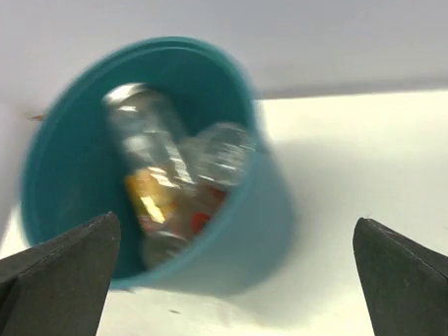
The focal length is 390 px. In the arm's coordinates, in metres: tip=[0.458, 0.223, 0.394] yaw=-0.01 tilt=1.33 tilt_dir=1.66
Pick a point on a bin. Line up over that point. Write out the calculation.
Bin: at (227, 270)
Going straight down, the gripper lands at: (346, 316)
Offset right in the picture: about -0.097 m
Offset up in the picture: about 0.033 m
Picture right, in the arm's axes = (cos(yaw), sin(yaw)) = (cos(-0.01), sin(-0.01)) = (1.000, -0.010)
Picture up, in the arm's axes = (-sin(yaw), cos(yaw)) = (0.010, 1.000)
Move = offset right * picture right + offset up * picture up = -0.097 * (1.000, -0.010) + 0.033 * (0.010, 1.000) = (-0.097, 0.034) m
Goal = tip + move = (0.458, 0.223) + (-0.097, 0.034) = (0.361, 0.257) m
Distance to move = sqrt((-0.097)^2 + 0.034^2) = 0.103 m
Lined up before the move (within 0.02 m)? 0.103 >= 0.02, so no
